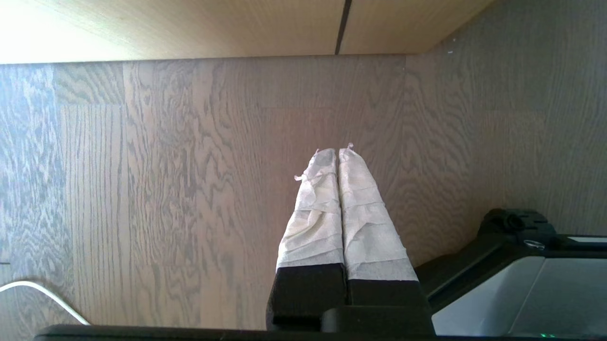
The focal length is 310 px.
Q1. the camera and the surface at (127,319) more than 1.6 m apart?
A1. no

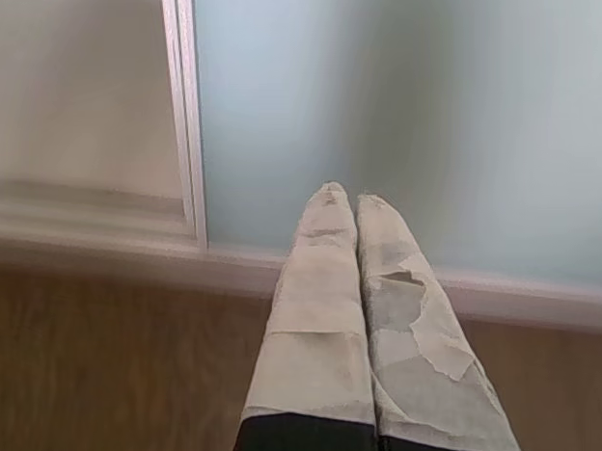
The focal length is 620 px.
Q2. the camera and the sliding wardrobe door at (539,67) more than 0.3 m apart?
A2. yes

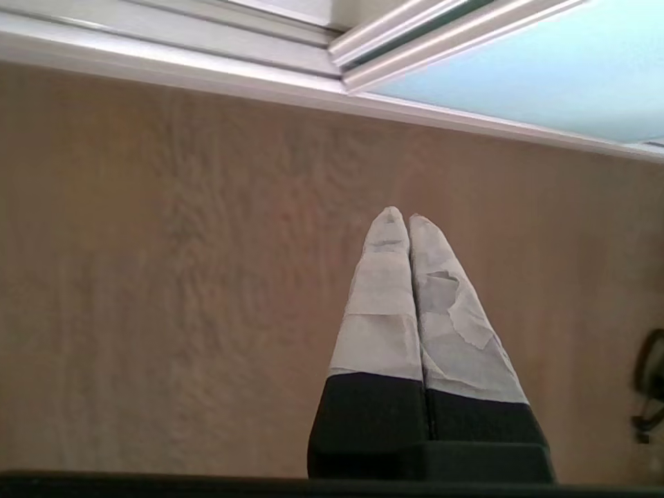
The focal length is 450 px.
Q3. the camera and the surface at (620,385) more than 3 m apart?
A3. no

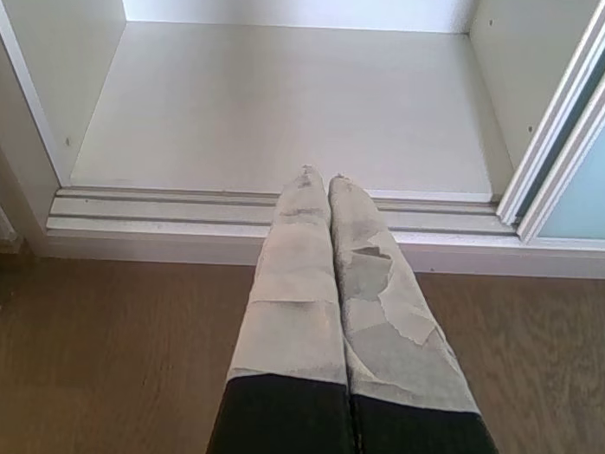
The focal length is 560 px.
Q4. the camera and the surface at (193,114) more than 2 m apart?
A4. no

